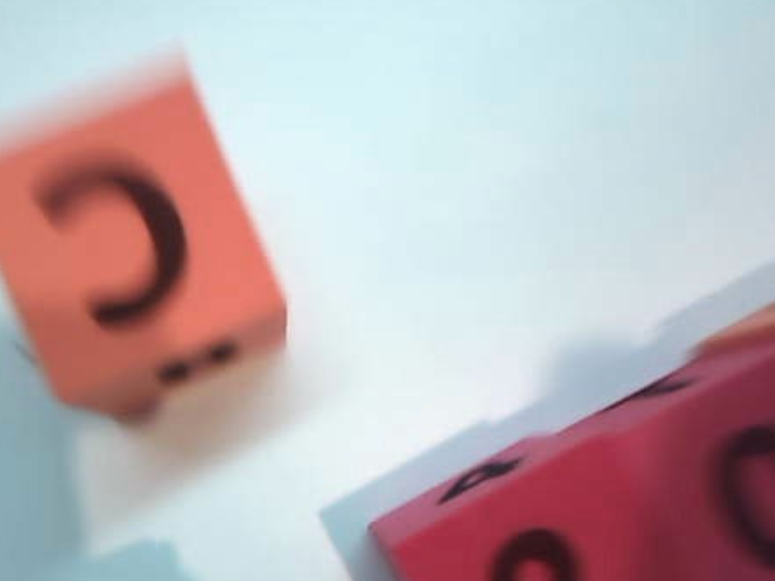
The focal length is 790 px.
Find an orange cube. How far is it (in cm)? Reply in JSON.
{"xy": [116, 225], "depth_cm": 14.6}
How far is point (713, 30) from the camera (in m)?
0.207
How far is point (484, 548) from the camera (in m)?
0.155
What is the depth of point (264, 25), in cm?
19.7
